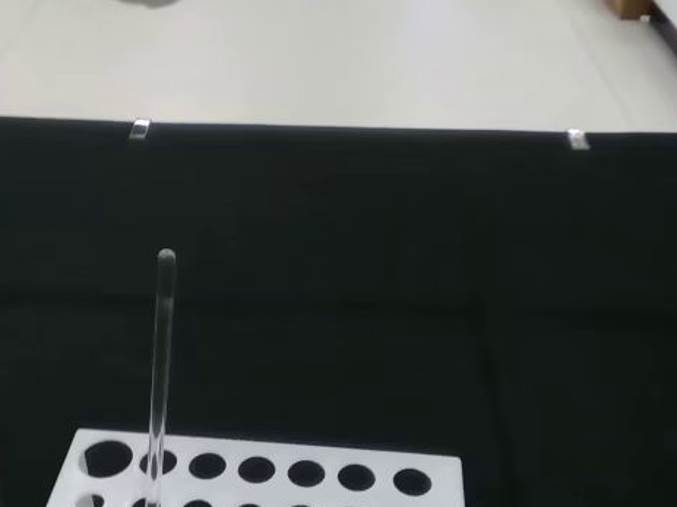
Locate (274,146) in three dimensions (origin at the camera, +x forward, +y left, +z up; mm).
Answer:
(999, 72, 120)

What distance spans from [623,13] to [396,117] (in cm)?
138.3

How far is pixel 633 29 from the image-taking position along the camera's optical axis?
3368 mm

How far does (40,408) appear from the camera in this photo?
65.5cm

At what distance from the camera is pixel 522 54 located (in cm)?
313.8

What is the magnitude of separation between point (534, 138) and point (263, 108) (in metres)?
1.770

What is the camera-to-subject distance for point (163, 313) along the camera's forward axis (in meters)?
0.420

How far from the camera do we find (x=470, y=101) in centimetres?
283.4

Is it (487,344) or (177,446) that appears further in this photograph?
(487,344)

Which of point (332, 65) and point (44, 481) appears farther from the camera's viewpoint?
point (332, 65)

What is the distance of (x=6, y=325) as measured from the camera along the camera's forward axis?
73.0 cm

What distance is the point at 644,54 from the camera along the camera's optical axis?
3.185 metres

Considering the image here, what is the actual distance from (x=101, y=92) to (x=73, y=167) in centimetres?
190.3

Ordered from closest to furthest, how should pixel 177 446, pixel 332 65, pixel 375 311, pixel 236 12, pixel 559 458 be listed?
1. pixel 177 446
2. pixel 559 458
3. pixel 375 311
4. pixel 332 65
5. pixel 236 12

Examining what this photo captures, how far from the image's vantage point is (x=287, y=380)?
693mm

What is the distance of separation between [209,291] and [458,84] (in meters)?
2.282

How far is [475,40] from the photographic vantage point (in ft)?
10.582

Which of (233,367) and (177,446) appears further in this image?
(233,367)

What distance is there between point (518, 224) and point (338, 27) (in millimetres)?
2510

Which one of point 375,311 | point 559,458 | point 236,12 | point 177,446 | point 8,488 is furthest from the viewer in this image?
point 236,12

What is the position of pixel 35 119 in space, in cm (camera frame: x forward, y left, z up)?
(102.8, 35.1, 15.7)

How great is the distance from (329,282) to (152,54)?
7.831 ft

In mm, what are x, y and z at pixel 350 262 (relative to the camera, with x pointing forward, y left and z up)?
(825, -11, -8)
